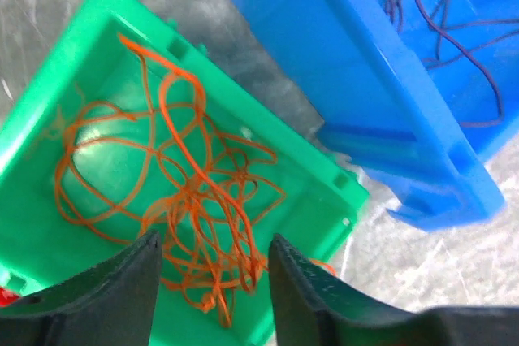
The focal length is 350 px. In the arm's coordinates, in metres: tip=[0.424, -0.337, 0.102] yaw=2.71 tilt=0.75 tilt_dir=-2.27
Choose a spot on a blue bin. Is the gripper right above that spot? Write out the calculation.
Blue bin: pixel (396, 107)
Spot straight below the gripper: (192, 204)
Error right in the picture ≈ 0.065 m
Error up in the picture ≈ 0.054 m
Picture right, in the arm's axes = (cos(yaw), sin(yaw)) = (cos(2.71), sin(2.71)) = (-0.908, 0.418)
Picture up, in the arm's axes = (-sin(yaw), cos(yaw)) = (-0.418, -0.908)
Move = error right × picture right + error up × picture up = 0.065 × (-0.908, 0.418) + 0.054 × (-0.418, -0.908) = (-0.082, -0.022) m
New position = tip + move = (0.424, -0.337) + (-0.082, -0.022) = (0.342, -0.359) m
Distance to move = √((-0.082)² + (-0.022)²) = 0.085 m
Lined up (within 0.02 m)? 0.085 ≥ 0.02, so no
